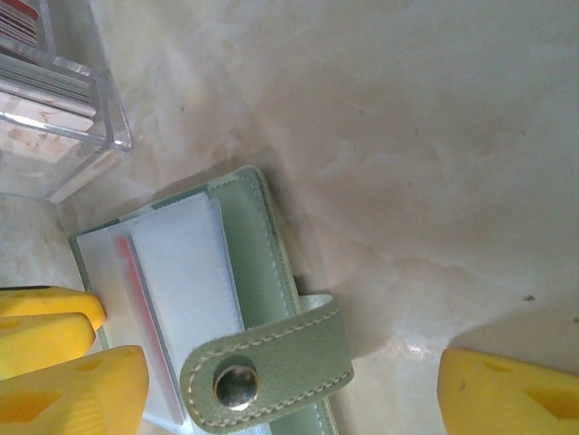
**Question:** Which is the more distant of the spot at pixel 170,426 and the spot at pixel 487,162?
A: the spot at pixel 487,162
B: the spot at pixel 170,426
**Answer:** B

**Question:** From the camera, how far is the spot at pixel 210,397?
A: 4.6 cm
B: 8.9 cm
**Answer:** B

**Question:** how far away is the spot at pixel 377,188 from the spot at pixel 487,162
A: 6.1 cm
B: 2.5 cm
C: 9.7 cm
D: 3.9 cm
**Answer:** B

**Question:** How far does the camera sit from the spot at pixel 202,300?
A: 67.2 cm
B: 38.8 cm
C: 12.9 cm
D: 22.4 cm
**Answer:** C

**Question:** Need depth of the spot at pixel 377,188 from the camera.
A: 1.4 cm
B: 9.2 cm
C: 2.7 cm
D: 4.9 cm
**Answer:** B

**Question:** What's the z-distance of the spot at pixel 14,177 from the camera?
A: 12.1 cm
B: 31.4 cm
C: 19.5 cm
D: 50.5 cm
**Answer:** C

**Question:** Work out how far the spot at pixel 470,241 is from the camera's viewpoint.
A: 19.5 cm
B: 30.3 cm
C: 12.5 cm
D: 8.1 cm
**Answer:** D

